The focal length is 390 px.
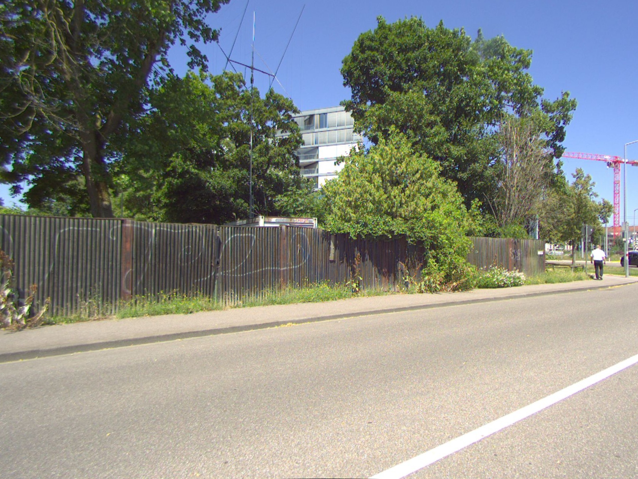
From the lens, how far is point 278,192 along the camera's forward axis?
34.3 meters

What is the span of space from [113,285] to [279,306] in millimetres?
3693

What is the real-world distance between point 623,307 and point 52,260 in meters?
13.7

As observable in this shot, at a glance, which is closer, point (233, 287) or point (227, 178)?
point (233, 287)

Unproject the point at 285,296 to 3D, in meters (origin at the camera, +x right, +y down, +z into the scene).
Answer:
(-0.90, 1.49, 10.69)

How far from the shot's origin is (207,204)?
30.7 meters

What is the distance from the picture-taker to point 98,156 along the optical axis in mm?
16452

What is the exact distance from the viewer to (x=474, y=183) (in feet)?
76.2

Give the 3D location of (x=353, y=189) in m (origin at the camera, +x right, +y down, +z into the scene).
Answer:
(1.67, -2.34, 19.10)

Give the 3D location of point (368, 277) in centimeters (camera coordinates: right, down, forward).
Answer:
(166, 121, 1305)

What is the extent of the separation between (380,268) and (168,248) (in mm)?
7007

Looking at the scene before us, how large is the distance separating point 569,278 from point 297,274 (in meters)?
15.5

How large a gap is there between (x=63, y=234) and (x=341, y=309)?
608 cm

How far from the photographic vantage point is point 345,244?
488 inches

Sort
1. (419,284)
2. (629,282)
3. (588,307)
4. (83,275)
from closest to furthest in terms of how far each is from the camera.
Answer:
(83,275) < (588,307) < (419,284) < (629,282)

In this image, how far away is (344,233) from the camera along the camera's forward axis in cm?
1233

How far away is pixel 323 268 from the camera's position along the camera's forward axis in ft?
39.4

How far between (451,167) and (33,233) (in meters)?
18.8

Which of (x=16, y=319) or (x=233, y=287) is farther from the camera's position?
(x=233, y=287)

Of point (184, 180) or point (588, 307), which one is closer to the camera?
point (588, 307)

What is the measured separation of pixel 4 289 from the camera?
7392mm

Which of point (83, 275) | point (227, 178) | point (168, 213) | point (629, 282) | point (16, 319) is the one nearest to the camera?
point (16, 319)

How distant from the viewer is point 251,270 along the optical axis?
34.8ft
